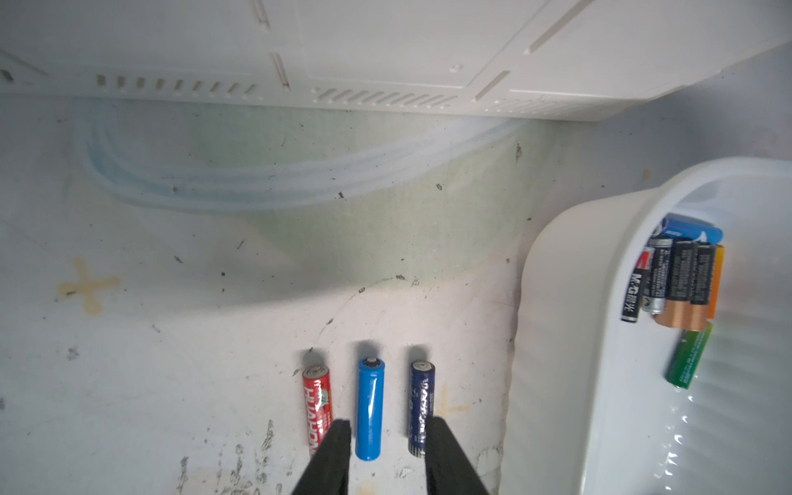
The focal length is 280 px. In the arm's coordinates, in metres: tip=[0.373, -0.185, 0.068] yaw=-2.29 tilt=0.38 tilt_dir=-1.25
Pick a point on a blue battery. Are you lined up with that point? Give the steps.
Blue battery: pixel (370, 407)
Where the gripper would land: (368, 347)
Error right in the picture ~ -0.001 m
Error up in the picture ~ -0.026 m
Picture right, in the arm's axes = (cos(yaw), sin(yaw)) = (cos(-2.29), sin(-2.29)) = (-0.659, -0.752)
Picture up, in the arm's axes = (-sin(yaw), cos(yaw)) = (0.752, -0.659)
Move = error right * picture right + error up * picture up = -0.001 * (-0.659, -0.752) + (-0.026) * (0.752, -0.659) = (-0.019, 0.018) m
New position = tip + move = (0.373, -0.185) + (-0.019, 0.018) = (0.354, -0.167) m
Length of the move = sqrt((-0.019)**2 + 0.018**2) = 0.026 m
Lined up (within 0.02 m)? 0.026 >= 0.02, so no
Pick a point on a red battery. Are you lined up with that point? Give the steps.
Red battery: pixel (317, 399)
Where the gripper would land: (368, 347)
Error right in the picture ~ -0.027 m
Error up in the picture ~ -0.018 m
Picture right, in the arm's axes = (cos(yaw), sin(yaw)) = (cos(-2.29), sin(-2.29)) = (-0.659, -0.752)
Picture up, in the arm's axes = (-sin(yaw), cos(yaw)) = (0.752, -0.659)
Move = error right * picture right + error up * picture up = -0.027 * (-0.659, -0.752) + (-0.018) * (0.752, -0.659) = (0.004, 0.032) m
New position = tip + move = (0.373, -0.185) + (0.004, 0.032) = (0.377, -0.153) m
Length of the move = sqrt(0.004**2 + 0.032**2) = 0.032 m
Lined up (within 0.02 m)? 0.032 >= 0.02, so no
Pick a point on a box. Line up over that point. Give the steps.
Box: pixel (557, 321)
Where the gripper would land: (368, 347)
Error right in the picture ~ 0.077 m
Error up in the picture ~ 0.023 m
Picture right, in the arm's axes = (cos(yaw), sin(yaw)) = (cos(-2.29), sin(-2.29)) = (-0.659, -0.752)
Picture up, in the arm's axes = (-sin(yaw), cos(yaw)) = (0.752, -0.659)
Move = error right * picture right + error up * picture up = 0.077 * (-0.659, -0.752) + 0.023 * (0.752, -0.659) = (-0.033, -0.073) m
New position = tip + move = (0.373, -0.185) + (-0.033, -0.073) = (0.340, -0.258) m
Length of the move = sqrt((-0.033)**2 + (-0.073)**2) = 0.080 m
Already lined up (within 0.02 m)? 0.080 >= 0.02, so no
